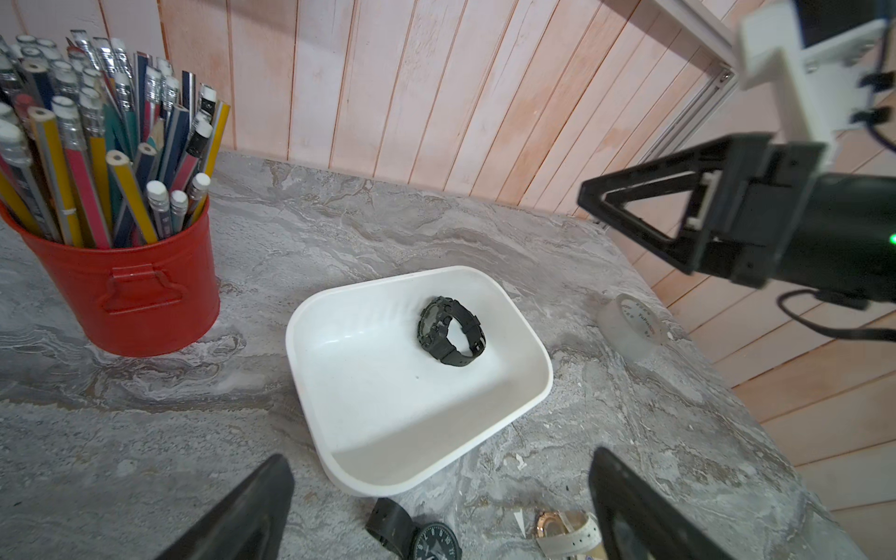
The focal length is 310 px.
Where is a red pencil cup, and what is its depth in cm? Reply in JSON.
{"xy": [141, 294], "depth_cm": 20.5}
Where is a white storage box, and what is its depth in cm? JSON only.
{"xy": [399, 411], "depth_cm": 29.7}
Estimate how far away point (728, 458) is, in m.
0.44
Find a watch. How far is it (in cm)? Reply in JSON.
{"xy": [443, 310], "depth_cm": 32.8}
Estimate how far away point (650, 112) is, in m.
0.63
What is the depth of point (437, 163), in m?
0.57
